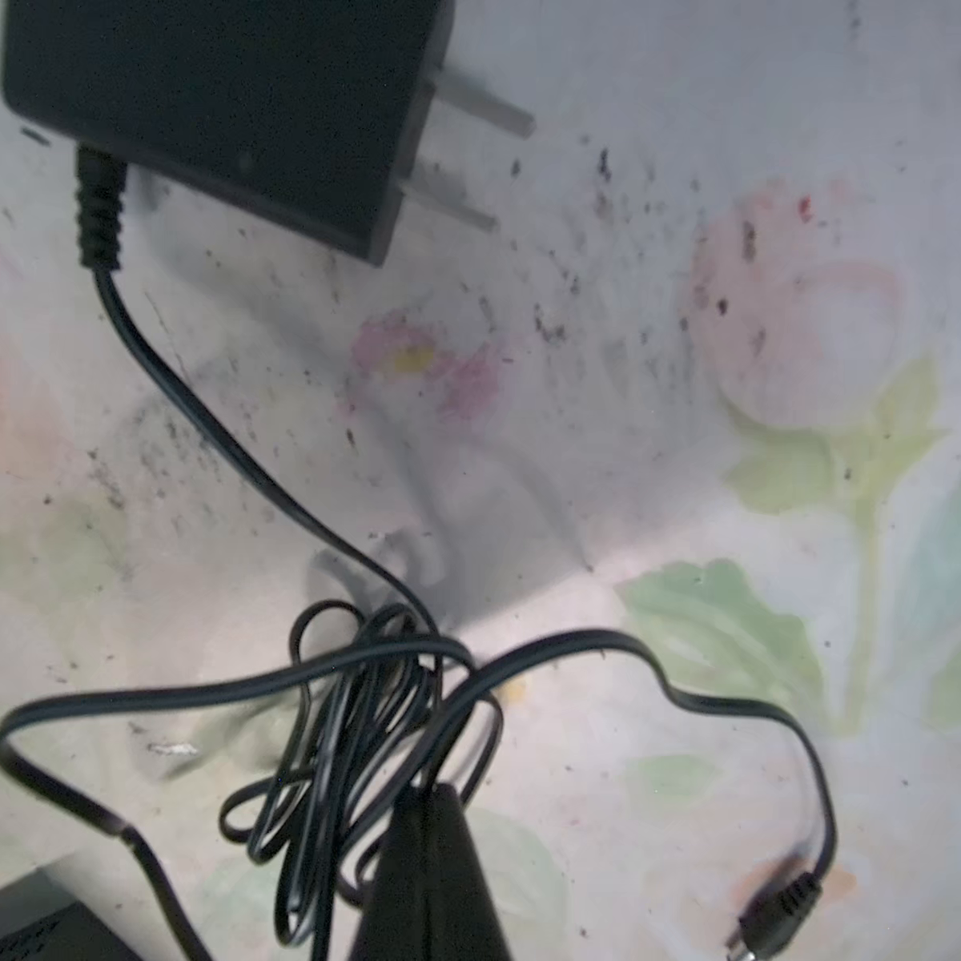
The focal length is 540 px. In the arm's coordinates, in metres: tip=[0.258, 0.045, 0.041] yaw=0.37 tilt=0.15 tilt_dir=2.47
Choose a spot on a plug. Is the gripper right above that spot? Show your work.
Plug: at (774, 912)
Spot straight below the gripper: (420, 750)
Error right in the image ≈ 0.091 m
Error up in the image ≈ -0.062 m
Image right, in the arm's axes = (cos(yaw), sin(yaw)) = (cos(0.37), sin(0.37)) = (0.932, 0.362)
Image up, in the arm's axes = (-sin(yaw), cos(yaw)) = (-0.362, 0.932)
Move = error right · image right + error up · image up = 0.091 · (0.932, 0.362) + (-0.062) · (-0.362, 0.932) = (0.107, -0.025) m
Goal = tip + move = (0.258, 0.045) + (0.107, -0.025) = (0.365, 0.020) m
Distance to move = √(0.107² + (-0.025)²) = 0.110 m
Lined up (within 0.02 m)? 0.110 ≥ 0.02, so no
